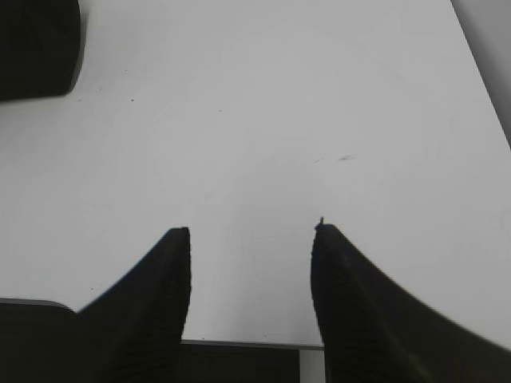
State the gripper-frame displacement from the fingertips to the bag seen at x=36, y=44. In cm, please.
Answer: left 15.8, up 4.2 and forward 21.4
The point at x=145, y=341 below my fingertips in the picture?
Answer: yes
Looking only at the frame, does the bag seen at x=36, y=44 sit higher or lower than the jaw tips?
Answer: higher
